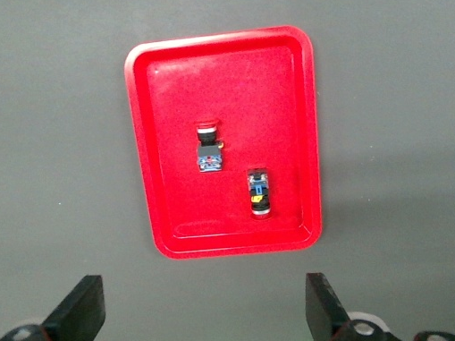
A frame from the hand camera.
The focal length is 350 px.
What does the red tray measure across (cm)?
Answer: That'd be about 26.6 cm.
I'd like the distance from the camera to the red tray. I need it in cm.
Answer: About 51.0 cm from the camera.
